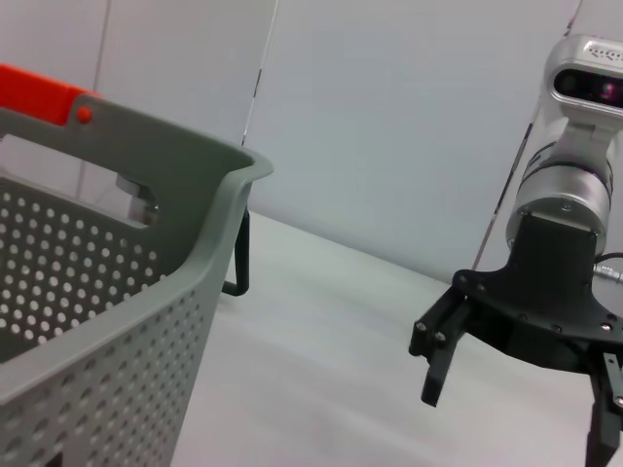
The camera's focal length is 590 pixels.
Q: Report the point-to-point distance between the surface at <313, 313> and the surface at <344, 341>. Use centimetres. Round it.
A: 5
Q: in the picture how much farther away the surface at <206, 396> is than the surface at <79, 403>
Use centimetres. Round it.
A: 24
Q: Please tell me the depth of the surface at <253, 95> as seen from the camera. Use centimetres. Round it.
A: 89
Q: How long would a straight line from the surface at <206, 396> to the surface at <501, 17> be in centimetres? Round it.
A: 61
